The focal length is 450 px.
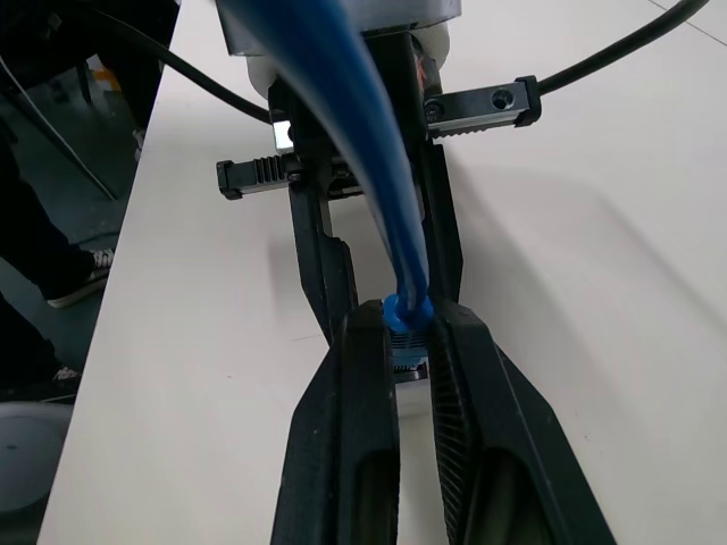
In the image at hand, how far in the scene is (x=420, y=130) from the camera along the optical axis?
12.6 centimetres

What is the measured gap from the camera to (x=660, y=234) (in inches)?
7.37

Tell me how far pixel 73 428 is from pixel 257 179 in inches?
4.16

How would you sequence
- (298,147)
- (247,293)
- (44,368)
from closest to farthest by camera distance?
(298,147), (247,293), (44,368)

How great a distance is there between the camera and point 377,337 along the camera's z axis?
0.248ft

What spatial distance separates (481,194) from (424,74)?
0.291 feet

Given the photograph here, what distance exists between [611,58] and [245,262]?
174mm

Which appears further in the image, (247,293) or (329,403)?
(247,293)

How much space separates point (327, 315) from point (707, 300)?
5.64 inches

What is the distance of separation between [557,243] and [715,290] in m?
0.06

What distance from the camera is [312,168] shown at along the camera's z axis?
13.3 cm

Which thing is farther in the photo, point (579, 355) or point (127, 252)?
point (127, 252)

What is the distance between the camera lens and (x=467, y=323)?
0.08 metres

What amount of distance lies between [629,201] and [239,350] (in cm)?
18.1

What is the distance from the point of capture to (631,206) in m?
0.20

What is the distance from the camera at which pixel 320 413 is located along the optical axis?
0.214 ft

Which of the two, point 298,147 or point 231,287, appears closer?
point 298,147

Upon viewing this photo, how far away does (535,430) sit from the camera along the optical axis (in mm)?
62

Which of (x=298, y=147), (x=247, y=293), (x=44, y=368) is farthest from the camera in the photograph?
(x=44, y=368)

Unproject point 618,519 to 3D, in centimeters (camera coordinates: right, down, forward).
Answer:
(7.1, 6.7, 12.1)

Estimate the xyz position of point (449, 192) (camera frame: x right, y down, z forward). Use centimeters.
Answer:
(2.7, -2.5, 13.3)

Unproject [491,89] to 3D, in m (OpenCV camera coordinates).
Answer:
(0.039, -0.054, 0.130)

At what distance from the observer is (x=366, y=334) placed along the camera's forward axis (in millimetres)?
77
